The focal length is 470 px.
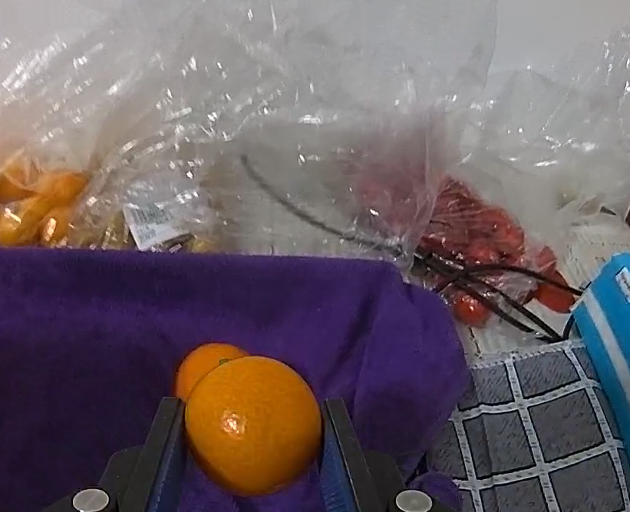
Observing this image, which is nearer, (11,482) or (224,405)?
(224,405)

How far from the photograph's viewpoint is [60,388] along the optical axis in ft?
0.697

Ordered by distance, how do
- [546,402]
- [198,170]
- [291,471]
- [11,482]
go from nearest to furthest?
[291,471] < [11,482] < [546,402] < [198,170]

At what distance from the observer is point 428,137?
22.4 cm

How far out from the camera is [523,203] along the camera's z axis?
326mm

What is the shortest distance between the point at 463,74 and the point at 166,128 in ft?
0.551

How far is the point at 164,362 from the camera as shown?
23.1 cm

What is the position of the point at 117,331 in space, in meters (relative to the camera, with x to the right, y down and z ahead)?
(-0.109, 0.041, 0.243)

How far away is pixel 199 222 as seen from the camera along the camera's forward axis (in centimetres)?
28.5

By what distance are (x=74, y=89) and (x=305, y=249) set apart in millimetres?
192

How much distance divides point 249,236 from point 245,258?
3.6 cm

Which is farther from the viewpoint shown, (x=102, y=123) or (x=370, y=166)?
(x=102, y=123)

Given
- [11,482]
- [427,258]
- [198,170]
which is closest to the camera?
[11,482]

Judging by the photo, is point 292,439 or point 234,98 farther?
point 234,98

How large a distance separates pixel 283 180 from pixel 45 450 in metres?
0.192

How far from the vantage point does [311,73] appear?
21.5cm

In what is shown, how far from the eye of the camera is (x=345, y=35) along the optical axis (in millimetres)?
194

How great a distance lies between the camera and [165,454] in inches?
3.37

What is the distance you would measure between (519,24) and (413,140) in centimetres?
21.3

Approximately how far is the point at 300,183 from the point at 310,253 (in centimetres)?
4.4

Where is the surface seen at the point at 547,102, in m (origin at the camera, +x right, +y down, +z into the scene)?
(0.177, -0.116, 0.312)

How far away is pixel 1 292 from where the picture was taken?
0.242 meters

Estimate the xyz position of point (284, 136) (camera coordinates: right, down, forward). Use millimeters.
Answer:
(-15, -61, 234)
